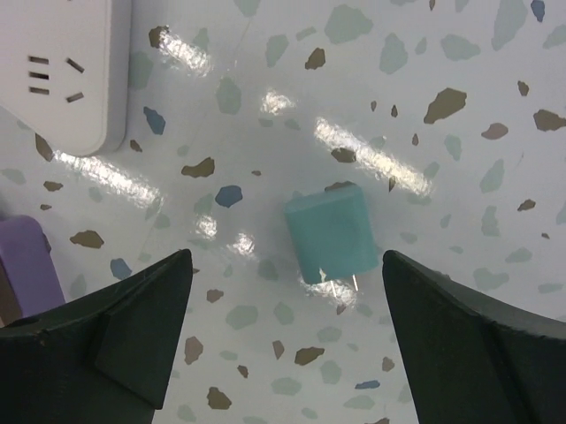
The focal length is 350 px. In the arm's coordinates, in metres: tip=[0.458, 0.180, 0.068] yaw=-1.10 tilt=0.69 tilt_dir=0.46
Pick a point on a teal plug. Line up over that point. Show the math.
Teal plug: at (329, 221)
Where the gripper would land: (286, 230)
Error right in the image: about 0.022 m
Error up in the image: about 0.011 m
Image right, in the arm's axes = (cos(yaw), sin(yaw)) = (cos(-1.10), sin(-1.10)) = (0.454, -0.891)
Image up, in the arm's axes = (-sin(yaw), cos(yaw)) = (0.891, 0.454)
Move = error right * image right + error up * image up = 0.022 * (0.454, -0.891) + 0.011 * (0.891, 0.454) = (0.020, -0.015) m
Goal = tip + move = (0.458, 0.180) + (0.020, -0.015) = (0.478, 0.165) m
Length of the move = sqrt(0.020^2 + (-0.015)^2) = 0.025 m
Lined up already (within 0.02 m)? 0.025 >= 0.02, so no
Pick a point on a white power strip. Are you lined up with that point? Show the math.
White power strip: at (64, 48)
Where the gripper would land: (286, 230)
Error right in the image: about -0.096 m
Error up in the image: about 0.089 m
Image right, in the arm's axes = (cos(yaw), sin(yaw)) = (cos(-1.10), sin(-1.10)) = (0.454, -0.891)
Image up, in the arm's axes = (-sin(yaw), cos(yaw)) = (0.891, 0.454)
Move = error right * image right + error up * image up = -0.096 * (0.454, -0.891) + 0.089 * (0.891, 0.454) = (0.036, 0.126) m
Goal = tip + move = (0.458, 0.180) + (0.036, 0.126) = (0.494, 0.306) m
Length of the move = sqrt(0.036^2 + 0.126^2) = 0.131 m
Lined up (within 0.02 m)? 0.131 >= 0.02, so no
